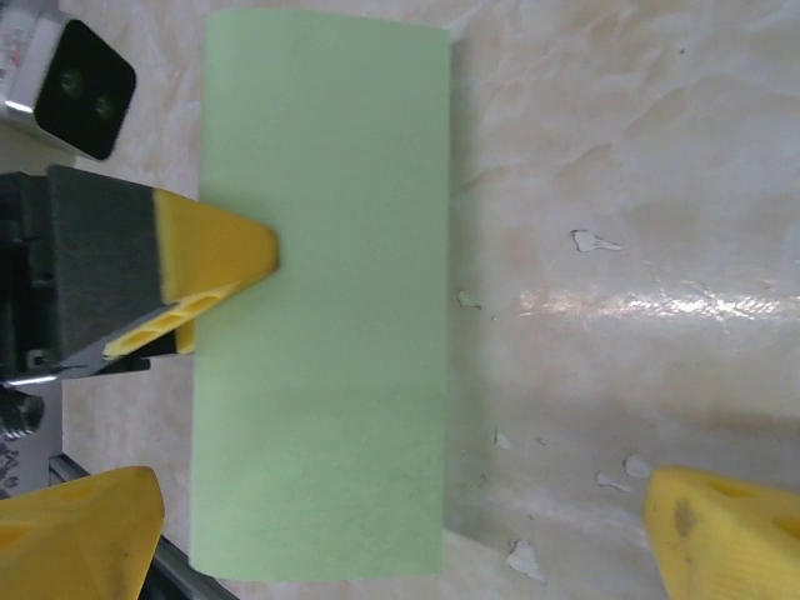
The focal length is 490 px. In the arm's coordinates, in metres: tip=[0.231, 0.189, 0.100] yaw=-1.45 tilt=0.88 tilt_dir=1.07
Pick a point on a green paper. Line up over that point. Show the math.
Green paper: pixel (320, 365)
Spot straight below the gripper: (597, 416)
Gap right in the picture: about -0.072 m
Gap up in the picture: about 0.016 m
Picture right, in the arm's axes = (cos(yaw), sin(yaw)) = (cos(-1.45), sin(-1.45)) = (0.121, -0.993)
Picture up, in the arm's axes = (-sin(yaw), cos(yaw)) = (0.993, 0.121)
Move = gap right * picture right + gap up * picture up = -0.072 * (0.121, -0.993) + 0.016 * (0.993, 0.121) = (0.007, 0.073) m
Target = tip + move = (0.231, 0.189) + (0.007, 0.073) = (0.238, 0.262) m
Length of the move = sqrt(0.007^2 + 0.073^2) = 0.073 m
Lined up before the move (within 0.02 m)? 0.073 >= 0.02, so no
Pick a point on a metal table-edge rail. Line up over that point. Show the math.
Metal table-edge rail: pixel (170, 568)
Spot straight below the gripper: (597, 416)
Gap right in the picture: about -0.336 m
Gap up in the picture: about -0.168 m
Picture right, in the arm's axes = (cos(yaw), sin(yaw)) = (cos(-1.45), sin(-1.45)) = (0.121, -0.993)
Picture up, in the arm's axes = (-sin(yaw), cos(yaw)) = (0.993, 0.121)
Move = gap right * picture right + gap up * picture up = -0.336 * (0.121, -0.993) + (-0.168) * (0.993, 0.121) = (-0.207, 0.313) m
Target = tip + move = (0.231, 0.189) + (-0.207, 0.313) = (0.024, 0.502) m
Length of the move = sqrt((-0.207)^2 + 0.313^2) = 0.375 m
Lined up before the move (within 0.02 m)? 0.375 >= 0.02, so no
